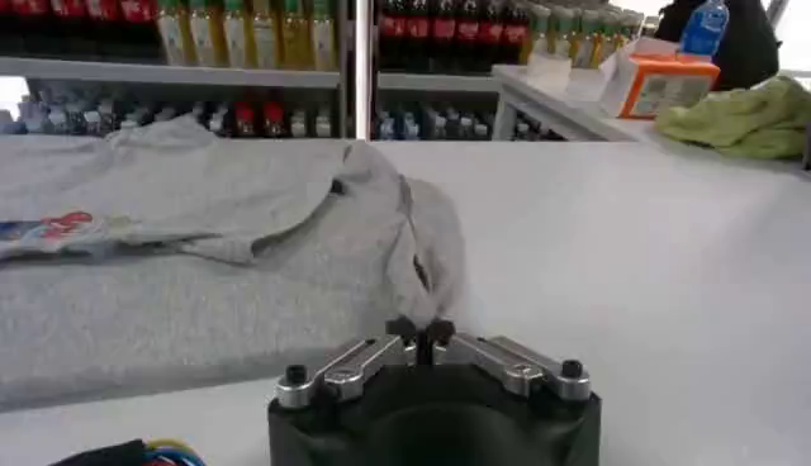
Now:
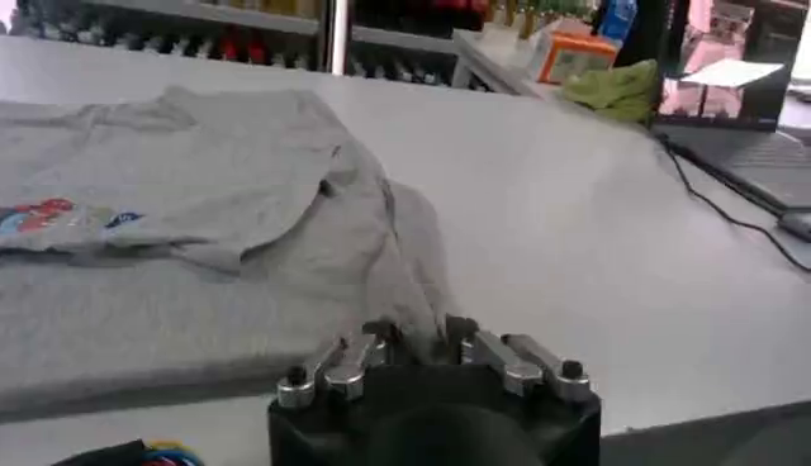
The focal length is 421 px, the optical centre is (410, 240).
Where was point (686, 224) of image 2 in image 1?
out of view
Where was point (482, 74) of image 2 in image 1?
[536, 112]
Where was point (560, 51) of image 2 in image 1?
[647, 77]
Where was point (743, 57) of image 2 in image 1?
out of view
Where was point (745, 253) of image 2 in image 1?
out of view
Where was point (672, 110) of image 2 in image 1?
out of view
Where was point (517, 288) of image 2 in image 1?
out of view
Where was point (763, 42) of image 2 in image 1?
out of view
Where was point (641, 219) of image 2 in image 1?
out of view
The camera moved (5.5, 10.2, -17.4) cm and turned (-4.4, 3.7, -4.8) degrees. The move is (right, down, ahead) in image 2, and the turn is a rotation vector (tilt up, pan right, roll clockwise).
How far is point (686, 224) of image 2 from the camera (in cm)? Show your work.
Same point in image 1: out of view, so can't triangulate
Depth ≈ 45.9 cm
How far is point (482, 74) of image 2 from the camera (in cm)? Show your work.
Same point in image 1: (536, 112)
Lens distortion: small
With the camera's turn undone = (536, 112) rotated by (4.4, -3.7, 4.8) degrees = (521, 89)
Shift in x = 521 - 482 = 39 px
Pixels from centre = 521 - 410 = 111 px
Depth = (focal length · move right - pixels from centre · move ahead) / shift = (421 · 5.5 - 111 · (-17.4)) / 39 = (2315.5 - (-1931.4)) / 39 = 4246.9 / 39 = 108.9 cm
